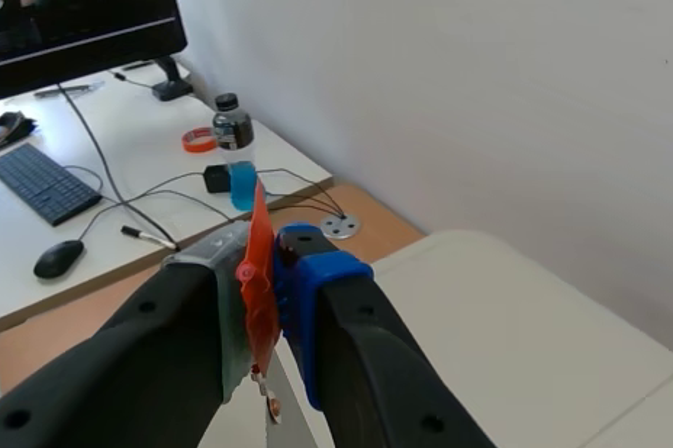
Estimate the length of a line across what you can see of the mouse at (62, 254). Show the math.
True size ≈ 9.2 cm
Endpoints: (40, 277), (77, 240)
Size in the image = √((77 − 40)² + (277 − 240)²) = 52 px
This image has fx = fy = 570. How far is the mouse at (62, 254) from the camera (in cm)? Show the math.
Depth = focal length × true size ÷ size in the image = 570 × 9.2 ÷ 52 = 100.8 cm
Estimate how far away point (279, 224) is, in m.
1.06
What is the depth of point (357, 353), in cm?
8.0
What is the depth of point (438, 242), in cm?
63.2
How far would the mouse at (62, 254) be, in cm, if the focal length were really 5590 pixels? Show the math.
Depth = focal length × true size ÷ size in the image = 5590 × 9.2 ÷ 52 = 989.0 cm
